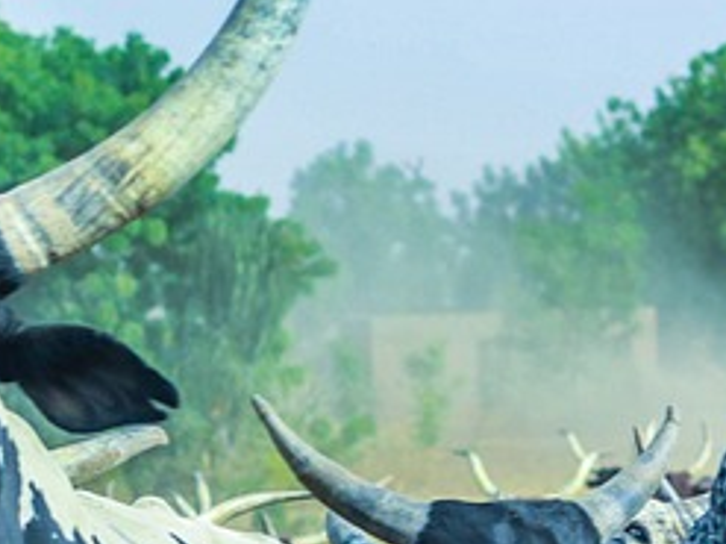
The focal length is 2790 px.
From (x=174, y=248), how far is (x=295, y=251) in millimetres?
1764

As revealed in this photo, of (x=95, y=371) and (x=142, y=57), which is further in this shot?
(x=142, y=57)

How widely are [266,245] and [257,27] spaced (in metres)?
21.9

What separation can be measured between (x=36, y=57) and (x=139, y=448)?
1935cm

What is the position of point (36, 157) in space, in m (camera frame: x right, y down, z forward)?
(-2.96, -1.04, 25.44)

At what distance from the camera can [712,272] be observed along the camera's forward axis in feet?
130

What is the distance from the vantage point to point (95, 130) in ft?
84.2

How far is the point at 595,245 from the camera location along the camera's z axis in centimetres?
4283

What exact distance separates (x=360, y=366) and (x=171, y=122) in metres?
42.7

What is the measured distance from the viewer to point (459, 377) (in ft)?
160

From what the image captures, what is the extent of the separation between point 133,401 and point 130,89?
21.5m

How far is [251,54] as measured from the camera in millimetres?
4943

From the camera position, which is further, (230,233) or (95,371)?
(230,233)

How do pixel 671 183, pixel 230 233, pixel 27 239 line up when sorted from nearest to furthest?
pixel 27 239 < pixel 230 233 < pixel 671 183

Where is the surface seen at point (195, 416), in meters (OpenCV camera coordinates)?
(-1.49, 1.28, 24.82)

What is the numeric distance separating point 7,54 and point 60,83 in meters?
0.65

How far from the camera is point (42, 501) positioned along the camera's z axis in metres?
5.09

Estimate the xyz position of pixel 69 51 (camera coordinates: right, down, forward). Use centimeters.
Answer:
(-274, -205, 2617)

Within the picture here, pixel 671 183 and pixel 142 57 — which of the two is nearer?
pixel 142 57

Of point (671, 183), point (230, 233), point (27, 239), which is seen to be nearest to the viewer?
point (27, 239)

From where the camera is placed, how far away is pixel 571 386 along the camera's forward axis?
147ft

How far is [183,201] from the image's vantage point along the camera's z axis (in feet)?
84.8

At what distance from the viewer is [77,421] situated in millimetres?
4955
